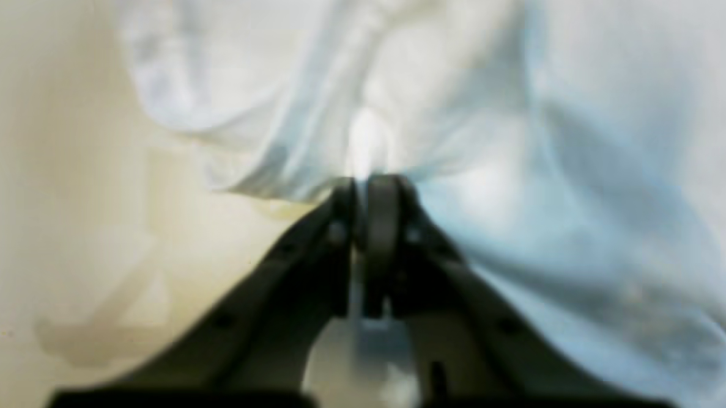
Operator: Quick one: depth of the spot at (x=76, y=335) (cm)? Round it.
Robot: ~15 centimeters
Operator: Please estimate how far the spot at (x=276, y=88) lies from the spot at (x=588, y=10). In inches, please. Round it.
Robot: ~4 inches
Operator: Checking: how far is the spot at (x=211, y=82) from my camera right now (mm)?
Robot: ~122 millimeters
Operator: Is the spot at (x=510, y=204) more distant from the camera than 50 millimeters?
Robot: yes
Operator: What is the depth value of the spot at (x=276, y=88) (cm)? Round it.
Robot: ~12 centimeters
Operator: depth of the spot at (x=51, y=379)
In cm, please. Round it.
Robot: ~15 centimeters
